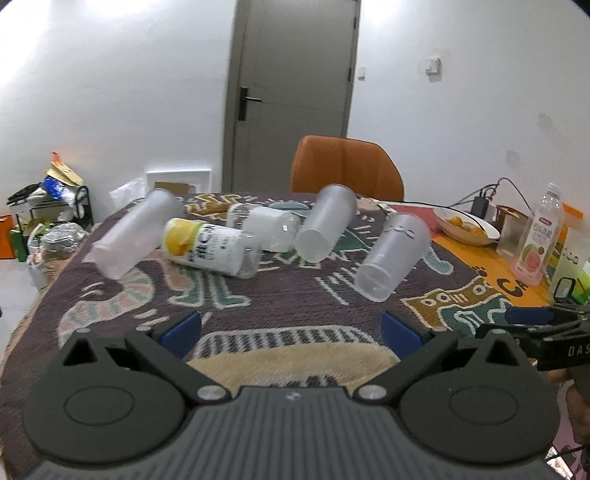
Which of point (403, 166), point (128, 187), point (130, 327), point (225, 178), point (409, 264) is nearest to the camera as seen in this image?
point (130, 327)

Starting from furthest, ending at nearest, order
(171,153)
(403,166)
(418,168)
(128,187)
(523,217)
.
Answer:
(171,153) → (128,187) → (403,166) → (418,168) → (523,217)

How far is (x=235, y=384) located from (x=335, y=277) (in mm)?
214

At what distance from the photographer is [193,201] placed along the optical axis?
0.593 meters

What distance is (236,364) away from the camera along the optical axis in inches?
8.99

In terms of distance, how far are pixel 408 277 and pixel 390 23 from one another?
1.644m

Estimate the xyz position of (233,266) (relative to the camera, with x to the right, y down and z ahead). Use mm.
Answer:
(-71, 24, 329)

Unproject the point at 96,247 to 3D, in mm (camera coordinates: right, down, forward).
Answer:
(-245, 1, 281)

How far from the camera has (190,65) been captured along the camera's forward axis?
1.362 m

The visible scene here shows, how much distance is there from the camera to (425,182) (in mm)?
1182

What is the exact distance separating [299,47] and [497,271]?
1.769 m

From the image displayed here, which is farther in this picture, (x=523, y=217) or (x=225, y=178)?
(x=225, y=178)

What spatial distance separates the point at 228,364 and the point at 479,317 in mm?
332

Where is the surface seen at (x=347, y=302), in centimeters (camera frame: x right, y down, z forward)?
(6.9, 6.9, 33.0)

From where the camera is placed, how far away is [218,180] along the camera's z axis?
5.805 feet

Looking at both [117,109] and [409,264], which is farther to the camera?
[117,109]

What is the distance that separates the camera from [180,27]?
3.977ft

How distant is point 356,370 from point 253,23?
1.928m

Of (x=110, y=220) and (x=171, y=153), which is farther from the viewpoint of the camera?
(x=171, y=153)

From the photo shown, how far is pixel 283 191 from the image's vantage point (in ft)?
6.331

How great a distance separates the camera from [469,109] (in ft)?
2.755

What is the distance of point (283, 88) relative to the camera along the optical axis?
1598mm

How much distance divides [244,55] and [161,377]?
1.872 m
